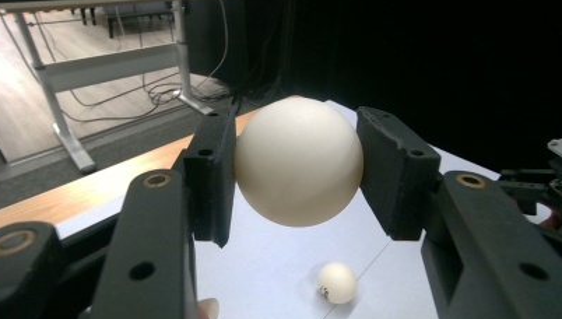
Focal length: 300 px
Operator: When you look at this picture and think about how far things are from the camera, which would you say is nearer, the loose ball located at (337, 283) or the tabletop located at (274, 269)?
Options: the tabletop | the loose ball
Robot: the loose ball
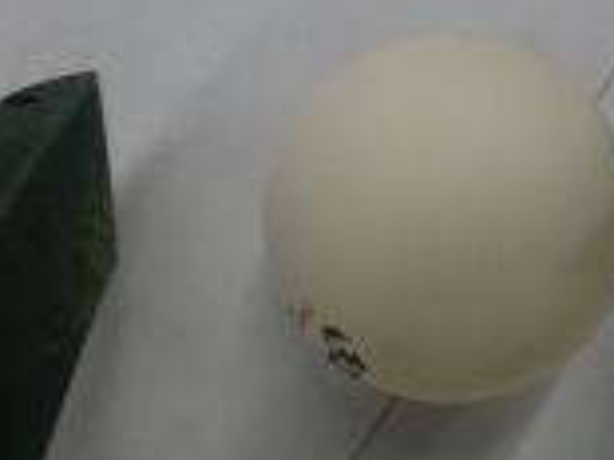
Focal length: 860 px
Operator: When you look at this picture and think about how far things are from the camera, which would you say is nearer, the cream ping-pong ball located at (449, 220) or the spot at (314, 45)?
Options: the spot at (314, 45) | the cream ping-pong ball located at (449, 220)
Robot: the cream ping-pong ball located at (449, 220)
